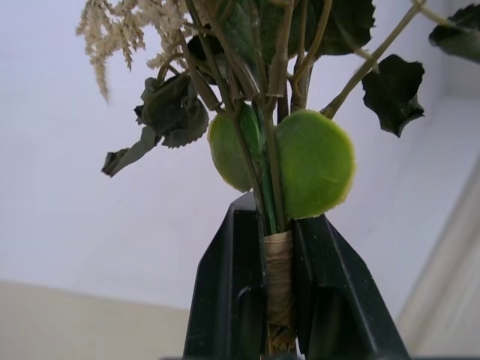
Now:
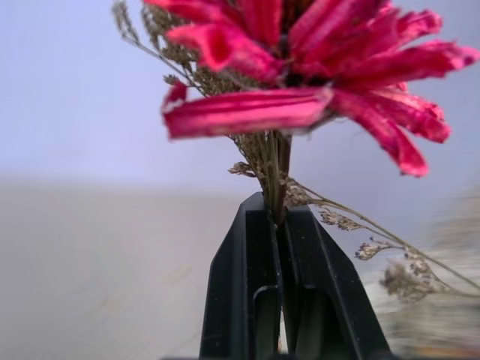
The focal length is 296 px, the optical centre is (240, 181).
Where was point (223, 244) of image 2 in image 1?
on the gripper
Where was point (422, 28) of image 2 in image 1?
moved
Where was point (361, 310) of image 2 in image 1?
on the gripper
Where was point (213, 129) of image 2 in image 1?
moved
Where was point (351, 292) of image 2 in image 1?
on the gripper
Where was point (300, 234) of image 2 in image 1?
on the gripper
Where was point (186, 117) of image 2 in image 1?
moved
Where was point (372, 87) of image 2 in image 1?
moved
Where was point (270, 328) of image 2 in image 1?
on the gripper
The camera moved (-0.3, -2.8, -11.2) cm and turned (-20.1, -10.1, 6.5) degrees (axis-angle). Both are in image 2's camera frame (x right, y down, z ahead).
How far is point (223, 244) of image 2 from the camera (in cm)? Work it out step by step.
Same point in image 1: it moves with the camera, so can't triangulate
Estimated depth ≈ 7.2 cm
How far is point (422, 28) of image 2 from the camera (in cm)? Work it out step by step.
Same point in image 1: it moved, so can't triangulate
Estimated depth ≈ 6.7 cm
